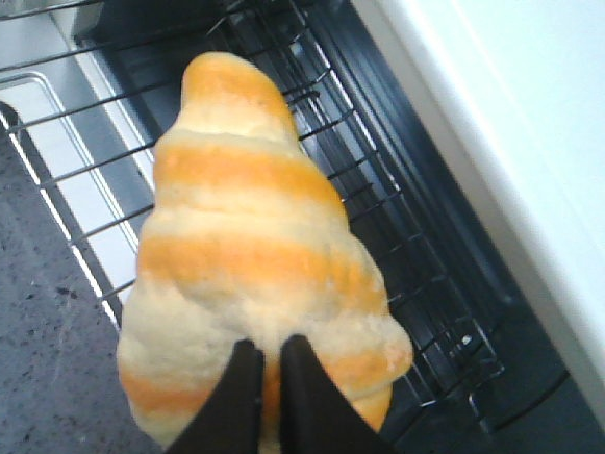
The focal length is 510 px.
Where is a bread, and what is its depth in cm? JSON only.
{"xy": [252, 255], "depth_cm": 11.2}
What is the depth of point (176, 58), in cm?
27.6
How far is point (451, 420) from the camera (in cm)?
26.4
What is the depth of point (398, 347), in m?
0.131
